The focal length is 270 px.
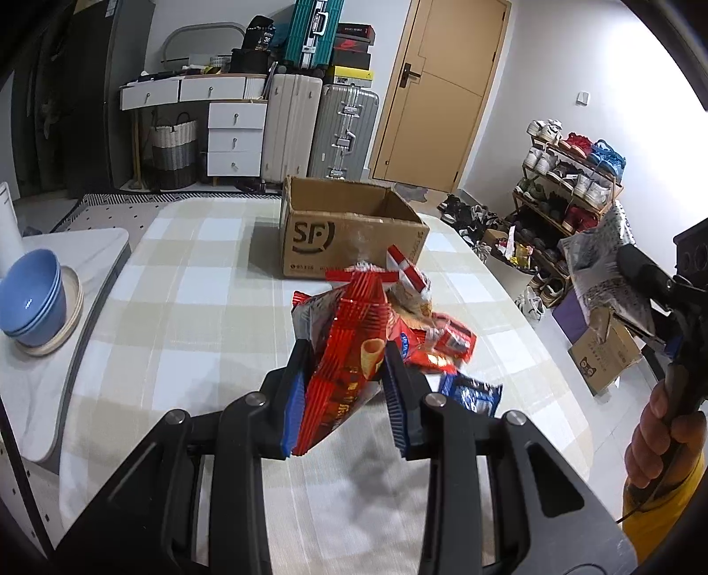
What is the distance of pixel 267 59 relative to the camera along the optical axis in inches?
55.57

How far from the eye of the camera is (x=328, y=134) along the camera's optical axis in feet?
6.025

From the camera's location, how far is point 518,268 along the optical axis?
118.6 centimetres

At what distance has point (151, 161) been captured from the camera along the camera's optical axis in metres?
1.728

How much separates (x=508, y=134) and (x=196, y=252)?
10.314 feet

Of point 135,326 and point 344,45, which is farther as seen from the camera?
point 344,45

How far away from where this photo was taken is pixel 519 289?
1.259 metres

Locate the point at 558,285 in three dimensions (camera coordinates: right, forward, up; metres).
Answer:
(1.621, 1.643, -0.055)

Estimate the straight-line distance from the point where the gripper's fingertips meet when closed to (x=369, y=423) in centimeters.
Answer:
19.7

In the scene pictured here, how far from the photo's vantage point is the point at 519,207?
2.069 meters

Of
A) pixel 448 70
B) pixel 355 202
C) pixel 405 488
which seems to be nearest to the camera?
pixel 405 488

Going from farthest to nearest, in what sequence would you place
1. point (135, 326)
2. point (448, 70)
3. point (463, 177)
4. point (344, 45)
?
point (463, 177)
point (448, 70)
point (344, 45)
point (135, 326)

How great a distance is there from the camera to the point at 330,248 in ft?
1.455

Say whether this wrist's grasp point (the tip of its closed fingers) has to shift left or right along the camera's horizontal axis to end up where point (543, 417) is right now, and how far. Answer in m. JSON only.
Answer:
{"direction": "right", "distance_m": 0.309}

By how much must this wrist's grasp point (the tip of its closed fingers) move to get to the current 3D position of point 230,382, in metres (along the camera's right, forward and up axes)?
(-0.139, 0.150, -0.086)

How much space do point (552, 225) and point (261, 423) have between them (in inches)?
96.05

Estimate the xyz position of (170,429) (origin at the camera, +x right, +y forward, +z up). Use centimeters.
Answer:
(-5.6, 6.2, -4.7)

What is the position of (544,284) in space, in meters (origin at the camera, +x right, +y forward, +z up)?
(1.486, 1.679, -0.040)

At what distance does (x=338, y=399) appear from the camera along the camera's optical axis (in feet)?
0.362

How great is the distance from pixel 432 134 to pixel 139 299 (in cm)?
311.1

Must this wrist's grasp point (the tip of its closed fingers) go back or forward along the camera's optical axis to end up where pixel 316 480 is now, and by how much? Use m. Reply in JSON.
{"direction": "forward", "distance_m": 0.084}

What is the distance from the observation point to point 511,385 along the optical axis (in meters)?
0.350

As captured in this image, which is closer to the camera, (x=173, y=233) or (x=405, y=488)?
(x=405, y=488)

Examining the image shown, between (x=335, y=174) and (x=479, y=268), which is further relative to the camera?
(x=335, y=174)

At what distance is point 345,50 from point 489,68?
1892 millimetres

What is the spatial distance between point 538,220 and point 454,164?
1459 mm

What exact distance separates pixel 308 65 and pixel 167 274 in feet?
6.224
